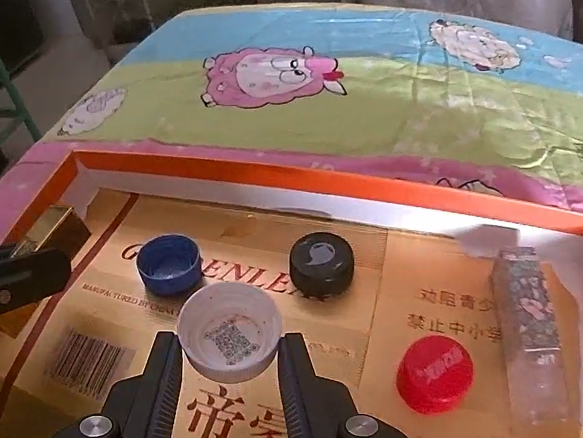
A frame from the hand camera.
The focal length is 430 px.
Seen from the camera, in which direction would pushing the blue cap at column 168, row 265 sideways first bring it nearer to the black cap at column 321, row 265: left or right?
Right
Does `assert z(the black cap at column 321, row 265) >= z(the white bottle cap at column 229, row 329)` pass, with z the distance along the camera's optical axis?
Yes
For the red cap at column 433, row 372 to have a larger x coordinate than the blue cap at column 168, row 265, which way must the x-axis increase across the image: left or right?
Right
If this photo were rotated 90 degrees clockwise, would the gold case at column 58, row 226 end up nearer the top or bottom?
Top
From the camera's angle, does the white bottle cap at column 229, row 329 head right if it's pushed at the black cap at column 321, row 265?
Yes
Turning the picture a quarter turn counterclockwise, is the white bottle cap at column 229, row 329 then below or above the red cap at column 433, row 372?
Below
